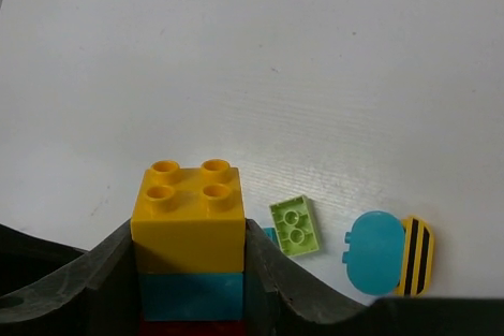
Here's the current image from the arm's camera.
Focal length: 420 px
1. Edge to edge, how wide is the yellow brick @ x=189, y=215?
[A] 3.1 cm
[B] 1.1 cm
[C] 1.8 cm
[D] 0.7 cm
A
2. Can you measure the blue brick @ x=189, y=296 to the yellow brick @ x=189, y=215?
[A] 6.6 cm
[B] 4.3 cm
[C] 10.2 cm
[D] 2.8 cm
D
